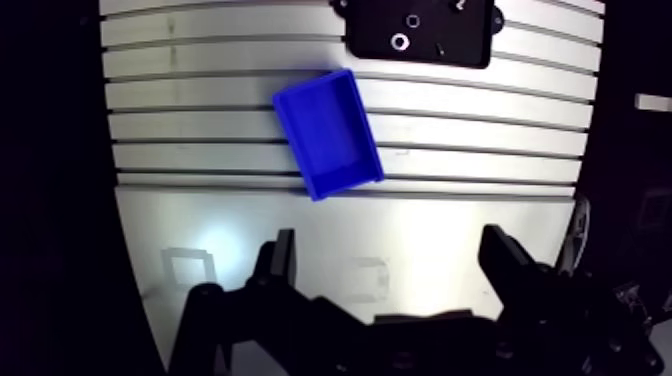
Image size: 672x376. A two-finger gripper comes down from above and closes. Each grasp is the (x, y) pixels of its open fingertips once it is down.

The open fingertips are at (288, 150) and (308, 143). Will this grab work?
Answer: Yes

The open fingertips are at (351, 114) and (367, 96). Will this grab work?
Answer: Yes

